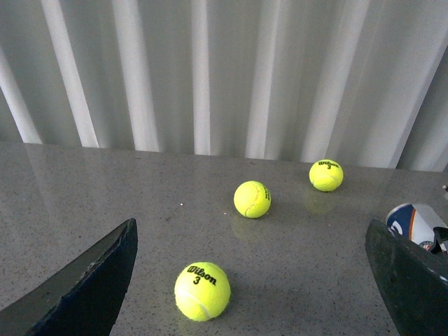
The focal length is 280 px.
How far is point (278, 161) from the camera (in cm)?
71.9
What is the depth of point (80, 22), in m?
0.571
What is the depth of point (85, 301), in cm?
6.9
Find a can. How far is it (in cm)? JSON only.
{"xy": [414, 220], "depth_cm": 36.5}
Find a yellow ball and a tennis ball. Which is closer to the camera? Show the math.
Yellow ball: at (325, 171), depth ≈ 57.8 cm
Tennis ball: at (203, 287), depth ≈ 32.2 cm
Depths: 32.2 < 57.8
Closer to the camera: tennis ball
